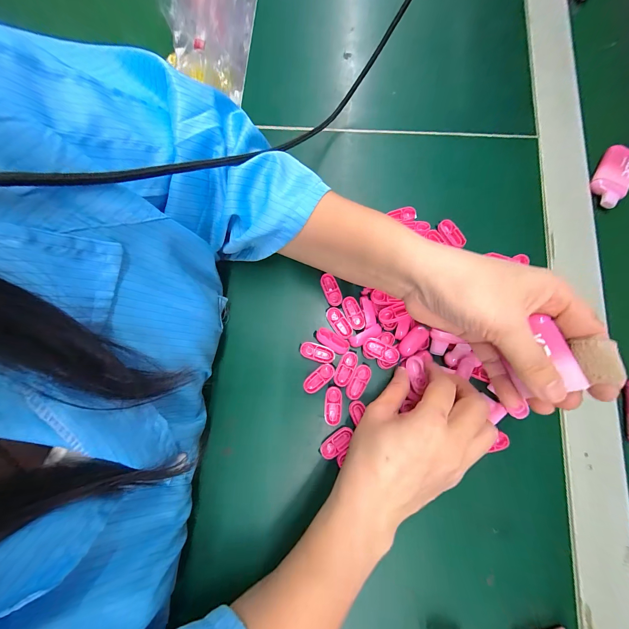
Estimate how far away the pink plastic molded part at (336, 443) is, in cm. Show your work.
Endpoints: (322, 456), (352, 431)
Real size: about 3.6 cm
Size in pixels = sqrt((352 - 322)^2 + (456 - 431)^2) = 39 px
Focal length: about 270 px
Distance = focal length * real size / size in pixels = 270 * 3.6 / 39 = 24.9 cm
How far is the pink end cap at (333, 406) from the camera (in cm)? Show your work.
Endpoints: (334, 386), (332, 426)
Real size: about 3.8 cm
Size in pixels = sqrt((334 - 332)^2 + (426 - 386)^2) = 40 px
Distance = focal length * real size / size in pixels = 270 * 3.8 / 40 = 25.6 cm
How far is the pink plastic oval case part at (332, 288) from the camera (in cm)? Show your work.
Endpoints: (324, 273), (338, 307)
Real size: about 3.7 cm
Size in pixels = sqrt((338 - 324)^2 + (307 - 273)^2) = 37 px
Distance = focal length * real size / size in pixels = 270 * 3.7 / 37 = 27.0 cm
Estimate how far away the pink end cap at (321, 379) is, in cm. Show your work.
Endpoints: (304, 390), (333, 366)
Real size: about 3.6 cm
Size in pixels = sqrt((333 - 304)^2 + (390 - 366)^2) = 38 px
Distance = focal length * real size / size in pixels = 270 * 3.6 / 38 = 25.6 cm
